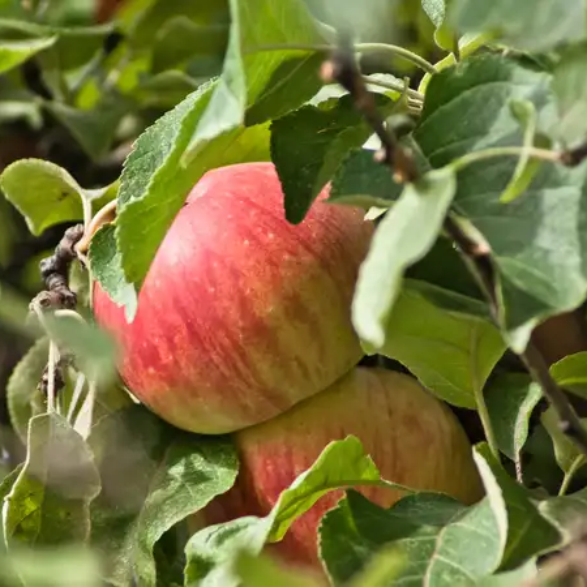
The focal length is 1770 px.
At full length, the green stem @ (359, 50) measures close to 0.05 m.
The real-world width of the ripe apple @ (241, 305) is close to 0.08 m.
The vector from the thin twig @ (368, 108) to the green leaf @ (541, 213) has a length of 0.05 m.
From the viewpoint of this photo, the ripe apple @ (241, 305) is 0.50 m away.
